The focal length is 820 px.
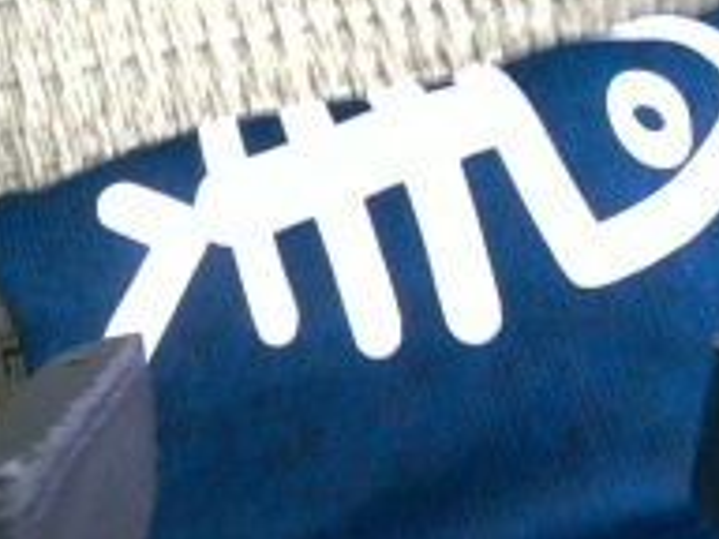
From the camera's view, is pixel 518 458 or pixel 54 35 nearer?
pixel 518 458

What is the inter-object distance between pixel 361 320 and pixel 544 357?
0.044m

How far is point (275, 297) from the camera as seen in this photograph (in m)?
0.192

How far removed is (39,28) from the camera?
0.234m

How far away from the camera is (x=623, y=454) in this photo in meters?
0.183

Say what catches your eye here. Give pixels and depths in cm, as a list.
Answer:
- folded navy garment (499, 451): 18.2 cm
- white fish skeleton (443, 215): 20.2 cm

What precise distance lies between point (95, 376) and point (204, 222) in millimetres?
113

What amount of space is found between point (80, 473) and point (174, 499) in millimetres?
109

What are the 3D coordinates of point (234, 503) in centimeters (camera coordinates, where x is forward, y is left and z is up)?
(17.9, 2.8, -5.3)

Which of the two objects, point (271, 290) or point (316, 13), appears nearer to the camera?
point (271, 290)

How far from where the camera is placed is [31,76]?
22.8cm

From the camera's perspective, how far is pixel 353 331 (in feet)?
0.628

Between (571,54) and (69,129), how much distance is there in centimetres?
13.6

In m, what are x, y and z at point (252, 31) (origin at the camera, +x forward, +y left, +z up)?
(0.244, 0.031, 0.069)

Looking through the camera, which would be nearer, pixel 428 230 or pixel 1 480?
pixel 1 480

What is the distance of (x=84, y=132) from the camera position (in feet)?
0.739

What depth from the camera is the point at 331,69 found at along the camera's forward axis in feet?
0.800

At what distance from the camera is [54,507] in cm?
6.9
